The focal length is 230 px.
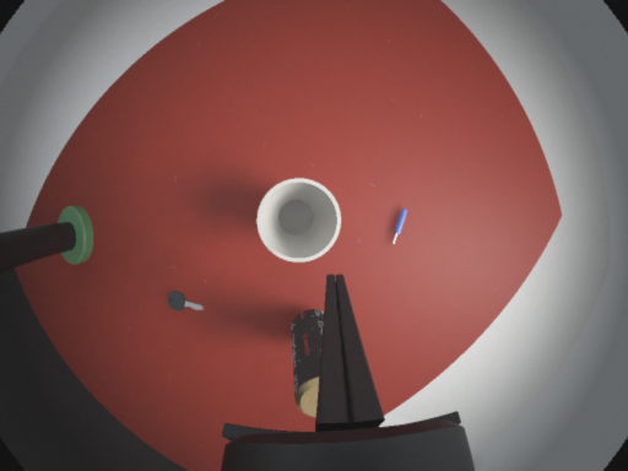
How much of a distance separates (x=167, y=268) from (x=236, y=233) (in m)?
0.107

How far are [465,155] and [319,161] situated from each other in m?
0.223

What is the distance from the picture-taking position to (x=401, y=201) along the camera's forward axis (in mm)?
277

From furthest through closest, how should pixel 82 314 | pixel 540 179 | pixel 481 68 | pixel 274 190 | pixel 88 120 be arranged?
pixel 540 179 > pixel 481 68 > pixel 82 314 > pixel 88 120 > pixel 274 190

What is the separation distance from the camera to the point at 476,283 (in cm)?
30.7

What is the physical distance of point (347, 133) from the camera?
26.1 cm

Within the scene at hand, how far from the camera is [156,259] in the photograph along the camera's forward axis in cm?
25.1

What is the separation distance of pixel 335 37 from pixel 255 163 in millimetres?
220

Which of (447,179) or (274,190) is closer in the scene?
(274,190)

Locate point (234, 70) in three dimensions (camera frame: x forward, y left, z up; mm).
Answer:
(236, 103, 214)

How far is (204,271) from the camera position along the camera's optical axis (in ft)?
0.854

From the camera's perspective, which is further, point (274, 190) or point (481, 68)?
point (481, 68)

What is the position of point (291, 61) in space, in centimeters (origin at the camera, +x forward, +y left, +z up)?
(24.2, 3.0, 22.6)

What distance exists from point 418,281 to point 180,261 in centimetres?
31.4

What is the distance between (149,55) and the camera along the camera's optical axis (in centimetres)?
21.3

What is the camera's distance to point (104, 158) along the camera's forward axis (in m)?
0.225

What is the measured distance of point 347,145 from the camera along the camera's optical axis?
262 mm
